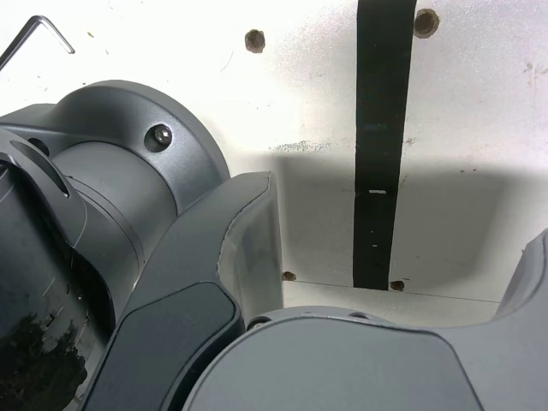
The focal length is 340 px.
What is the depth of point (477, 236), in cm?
16.3
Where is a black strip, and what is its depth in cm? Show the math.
Pixel: (378, 145)
Edges: (356, 141), (401, 145)
Size in pixels = √((401 - 356)² + (145 - 141)²) = 45 px
Actual size ≈ 1.9 cm
Distance from the camera = focal length · actual size / size in pixels = 340 · 1.9 / 45 = 14.4 cm
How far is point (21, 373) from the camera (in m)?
0.091
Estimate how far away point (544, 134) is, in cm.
13.0
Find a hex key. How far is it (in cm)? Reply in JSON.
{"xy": [31, 25], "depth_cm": 15.4}
